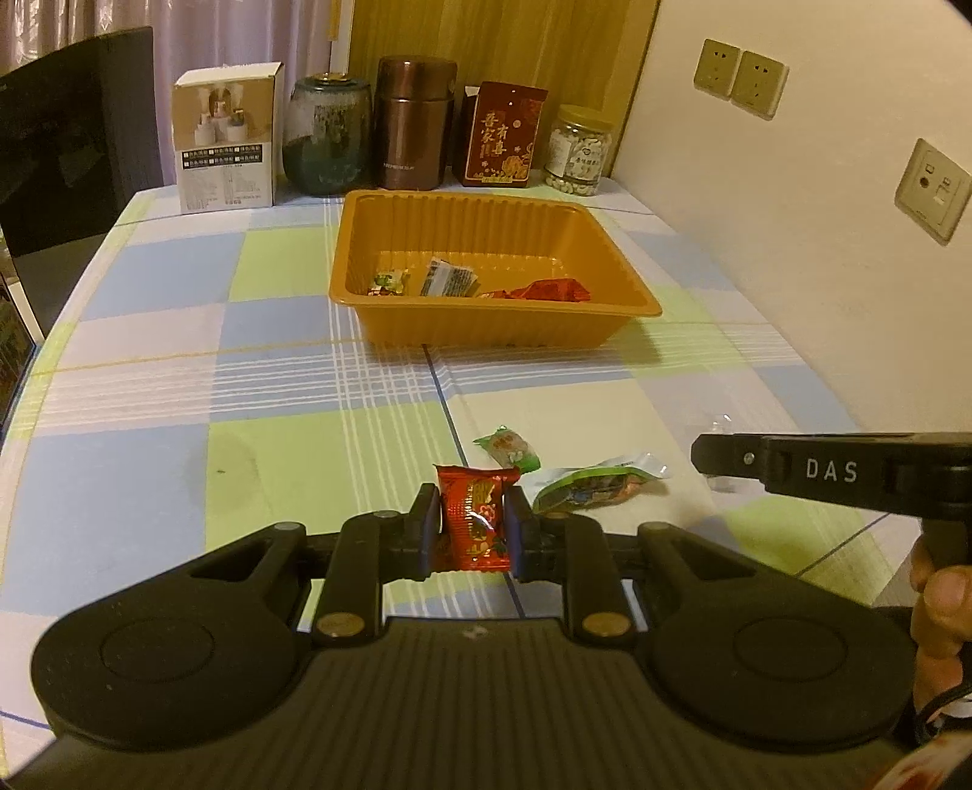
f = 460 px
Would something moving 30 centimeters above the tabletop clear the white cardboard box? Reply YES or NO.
YES
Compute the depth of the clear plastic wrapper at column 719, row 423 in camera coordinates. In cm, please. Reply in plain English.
Around 37.2 centimeters.
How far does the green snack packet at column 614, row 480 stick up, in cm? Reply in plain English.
Its top is 3.8 centimeters up.
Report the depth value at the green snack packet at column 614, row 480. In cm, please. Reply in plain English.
Approximately 28.3 centimeters.
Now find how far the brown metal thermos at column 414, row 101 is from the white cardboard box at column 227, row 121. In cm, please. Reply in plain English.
About 24.5 centimeters, straight-line.
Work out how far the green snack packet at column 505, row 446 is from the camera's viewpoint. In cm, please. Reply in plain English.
About 30.6 centimeters.
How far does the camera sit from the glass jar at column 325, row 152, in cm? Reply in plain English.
Roughly 51.8 centimeters from the viewpoint.
